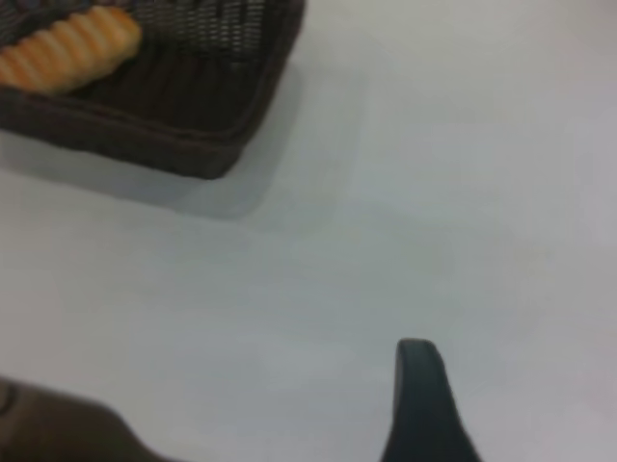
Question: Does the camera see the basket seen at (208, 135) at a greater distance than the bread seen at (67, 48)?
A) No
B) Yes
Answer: A)

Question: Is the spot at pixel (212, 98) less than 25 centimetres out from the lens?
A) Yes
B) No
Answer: B)

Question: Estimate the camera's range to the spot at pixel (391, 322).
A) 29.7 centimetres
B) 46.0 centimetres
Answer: B)

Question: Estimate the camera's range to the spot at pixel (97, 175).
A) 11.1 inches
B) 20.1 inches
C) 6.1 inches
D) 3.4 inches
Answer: B)

